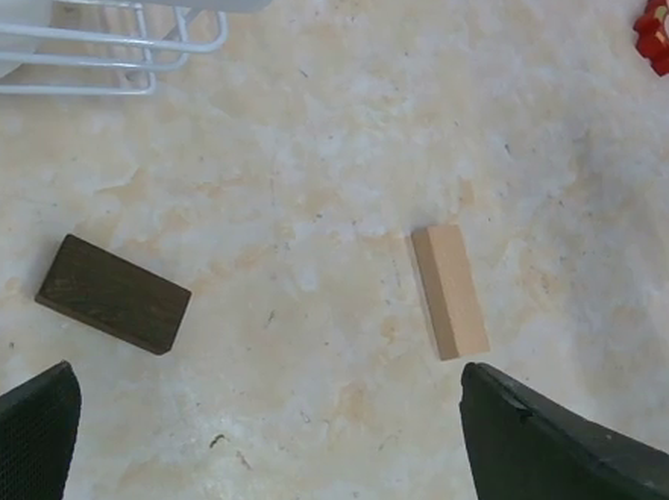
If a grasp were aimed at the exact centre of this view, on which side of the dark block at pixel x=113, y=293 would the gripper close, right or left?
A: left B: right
B
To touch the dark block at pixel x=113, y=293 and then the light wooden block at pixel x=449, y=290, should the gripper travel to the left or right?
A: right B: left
A
